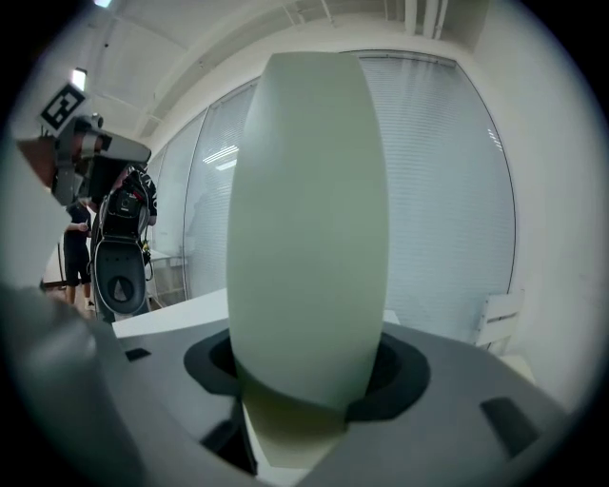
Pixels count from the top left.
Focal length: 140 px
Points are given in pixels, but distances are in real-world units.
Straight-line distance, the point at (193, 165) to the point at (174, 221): 0.552m.
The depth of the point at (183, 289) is 1.031m.
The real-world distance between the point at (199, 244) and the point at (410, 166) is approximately 1.335m.
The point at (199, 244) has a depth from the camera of 0.913m.
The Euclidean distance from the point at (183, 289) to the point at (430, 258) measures 1.739m.
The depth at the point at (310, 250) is 0.058m.
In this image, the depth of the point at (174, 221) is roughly 1.073m.
